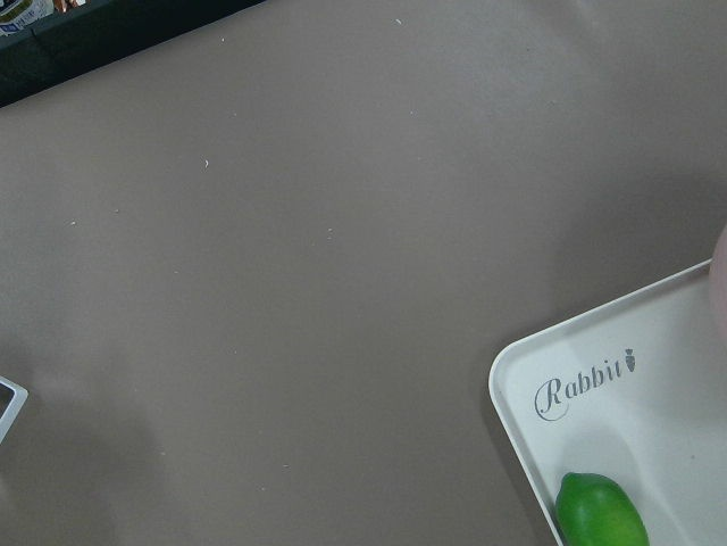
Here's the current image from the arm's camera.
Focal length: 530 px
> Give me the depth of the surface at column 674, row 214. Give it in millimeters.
428 millimeters
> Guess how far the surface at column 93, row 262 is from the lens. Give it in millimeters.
426 millimeters
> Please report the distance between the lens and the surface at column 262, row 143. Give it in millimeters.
452 millimeters
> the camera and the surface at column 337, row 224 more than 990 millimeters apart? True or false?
false
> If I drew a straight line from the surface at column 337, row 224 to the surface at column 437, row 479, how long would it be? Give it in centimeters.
20.8 centimeters
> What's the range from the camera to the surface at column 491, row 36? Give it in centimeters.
47.5 centimeters
